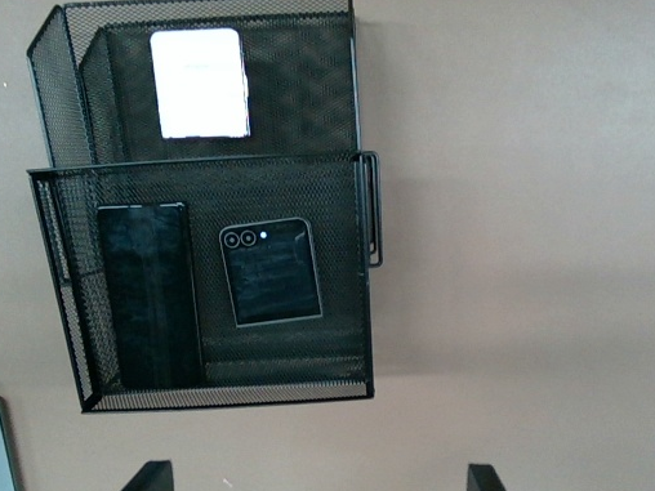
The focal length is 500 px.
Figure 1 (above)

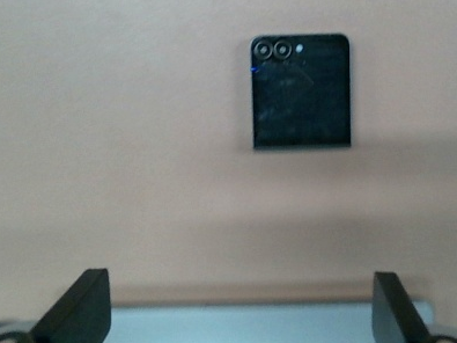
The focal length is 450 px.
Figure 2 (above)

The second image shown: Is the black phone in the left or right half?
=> Right
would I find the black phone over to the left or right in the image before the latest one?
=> Left
